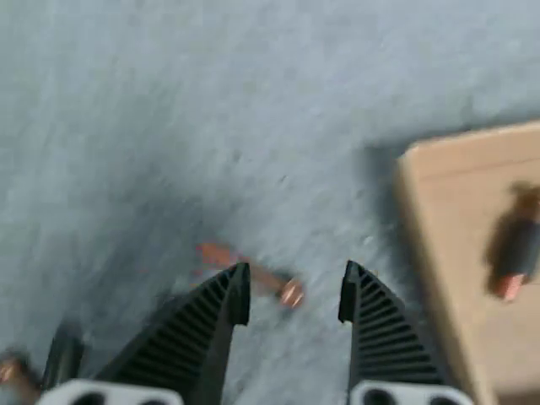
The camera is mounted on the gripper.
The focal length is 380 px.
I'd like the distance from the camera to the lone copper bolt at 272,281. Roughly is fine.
The range from the camera to the lone copper bolt at 272,281 is 229 mm.
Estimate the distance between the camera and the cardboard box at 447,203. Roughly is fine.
The camera sees the cardboard box at 447,203 at a depth of 241 mm.
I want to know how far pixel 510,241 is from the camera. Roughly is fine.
In this image, the depth of pixel 510,241 is roughly 221 mm.
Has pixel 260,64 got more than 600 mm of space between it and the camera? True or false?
False
